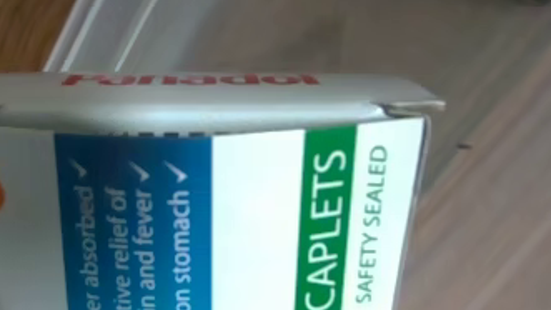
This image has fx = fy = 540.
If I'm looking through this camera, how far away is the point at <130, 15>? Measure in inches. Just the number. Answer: 8.6
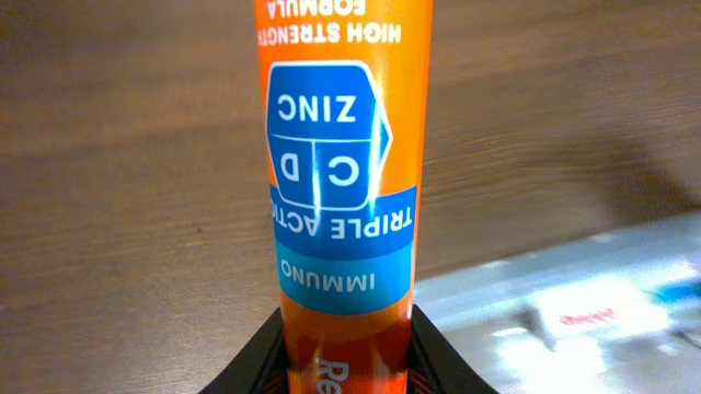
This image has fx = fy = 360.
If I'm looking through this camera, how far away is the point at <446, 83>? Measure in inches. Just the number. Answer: 11.2
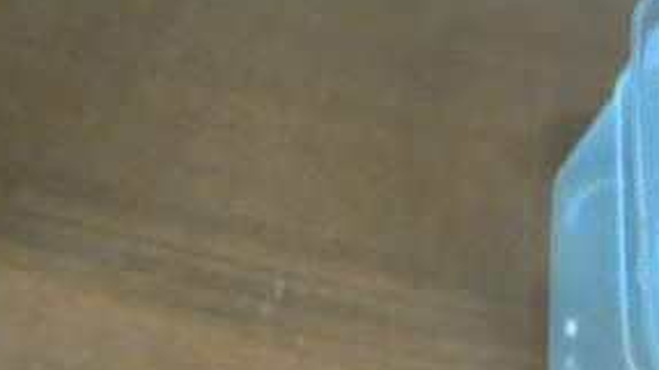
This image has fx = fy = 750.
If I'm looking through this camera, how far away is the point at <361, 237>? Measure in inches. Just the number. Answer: 12.2
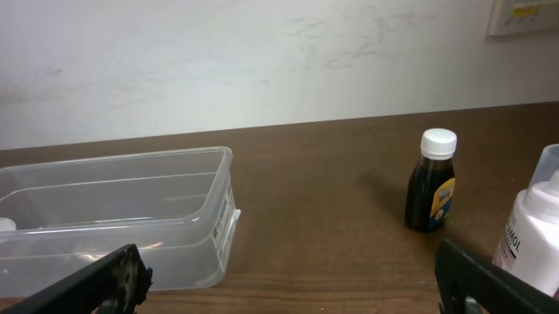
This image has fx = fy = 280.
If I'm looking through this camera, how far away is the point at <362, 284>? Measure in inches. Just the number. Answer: 10.6
